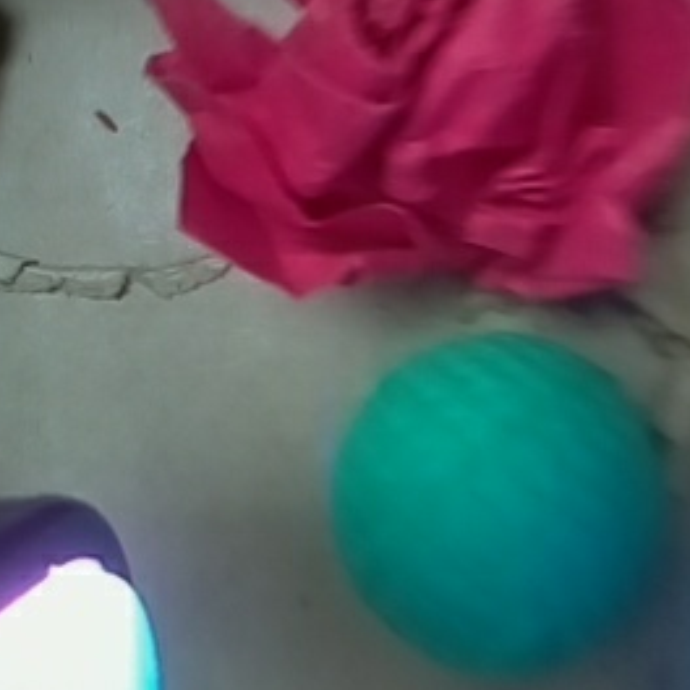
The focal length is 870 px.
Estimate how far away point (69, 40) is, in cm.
12.5
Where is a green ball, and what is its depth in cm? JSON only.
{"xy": [503, 495], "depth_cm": 8.7}
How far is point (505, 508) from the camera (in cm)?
8.7
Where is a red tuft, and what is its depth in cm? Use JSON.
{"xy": [448, 113], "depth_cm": 8.4}
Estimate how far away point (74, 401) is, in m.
0.125
